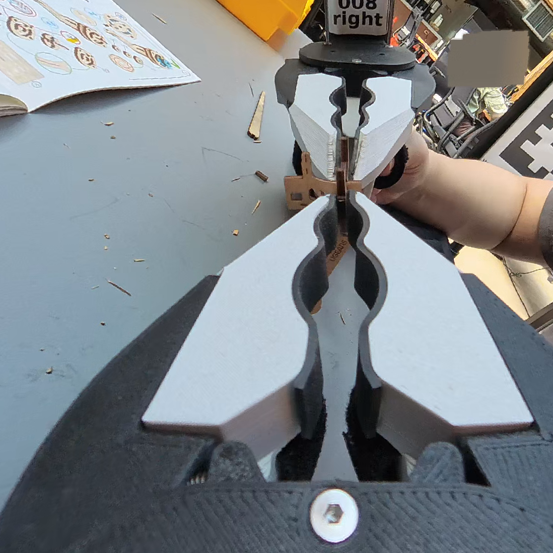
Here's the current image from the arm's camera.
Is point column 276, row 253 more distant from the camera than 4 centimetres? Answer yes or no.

yes

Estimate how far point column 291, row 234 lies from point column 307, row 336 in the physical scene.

3.6 centimetres

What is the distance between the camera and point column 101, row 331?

15.5 centimetres

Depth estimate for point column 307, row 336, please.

8.1 centimetres

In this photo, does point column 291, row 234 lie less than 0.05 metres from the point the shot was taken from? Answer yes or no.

no

